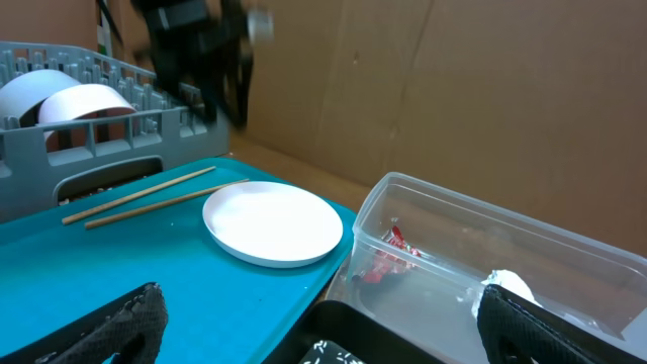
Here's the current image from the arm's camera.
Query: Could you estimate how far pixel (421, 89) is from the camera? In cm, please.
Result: Approximately 55.8 centimetres
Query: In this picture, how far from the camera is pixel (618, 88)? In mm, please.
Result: Approximately 445 millimetres
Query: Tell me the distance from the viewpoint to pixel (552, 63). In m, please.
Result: Approximately 0.468 metres
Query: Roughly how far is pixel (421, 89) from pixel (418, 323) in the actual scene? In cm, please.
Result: Approximately 39.2 centimetres
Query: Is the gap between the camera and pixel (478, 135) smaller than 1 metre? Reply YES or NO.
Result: YES
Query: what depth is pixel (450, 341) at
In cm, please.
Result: Approximately 29.8 centimetres
